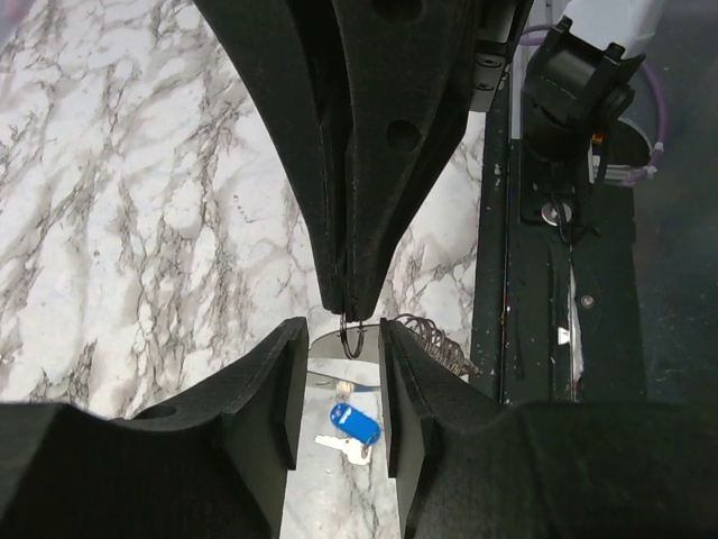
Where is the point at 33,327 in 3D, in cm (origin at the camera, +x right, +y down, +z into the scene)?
(-35.0, 5.5, 46.2)

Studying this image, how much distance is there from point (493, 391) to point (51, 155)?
599 millimetres

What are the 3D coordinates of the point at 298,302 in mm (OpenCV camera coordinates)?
(-65, 28, 448)

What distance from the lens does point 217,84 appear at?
58.0 centimetres

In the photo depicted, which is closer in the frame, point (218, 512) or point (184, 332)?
point (218, 512)

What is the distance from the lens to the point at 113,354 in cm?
44.2

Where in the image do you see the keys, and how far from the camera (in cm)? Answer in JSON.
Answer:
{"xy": [352, 429], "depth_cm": 39.1}

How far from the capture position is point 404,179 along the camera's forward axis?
107mm

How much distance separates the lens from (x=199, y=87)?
581 millimetres

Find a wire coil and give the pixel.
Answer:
(438,344)

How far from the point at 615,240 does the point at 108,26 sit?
74.7cm

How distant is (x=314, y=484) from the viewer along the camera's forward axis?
0.380m

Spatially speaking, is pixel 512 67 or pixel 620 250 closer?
pixel 620 250

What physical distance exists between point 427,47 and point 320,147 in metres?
0.040

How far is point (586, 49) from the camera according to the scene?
0.353 meters

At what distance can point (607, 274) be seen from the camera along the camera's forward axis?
0.429 m

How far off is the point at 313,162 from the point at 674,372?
418 millimetres

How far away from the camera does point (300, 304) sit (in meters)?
0.446
